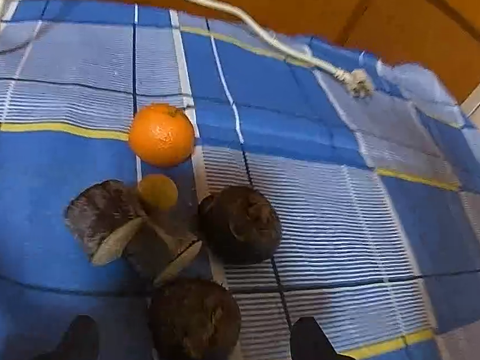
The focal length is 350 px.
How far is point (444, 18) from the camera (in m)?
0.368
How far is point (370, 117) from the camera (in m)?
0.338
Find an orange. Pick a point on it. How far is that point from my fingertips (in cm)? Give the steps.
Where the fingertips would meet: at (192, 318), depth ≈ 13.1 cm
Orange: at (160, 136), depth ≈ 19.6 cm
Ahead = object depth - fingertip depth = 19.6 - 13.1 = 6.5 cm
Right of the fingertips ≈ -1.9 cm
Down from the fingertips ≈ -8.8 cm
Distance = √(ahead² + right² + down²) = √(6.5² + (-1.9)² + (-8.8)²) = 11.1 cm
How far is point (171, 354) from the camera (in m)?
0.143
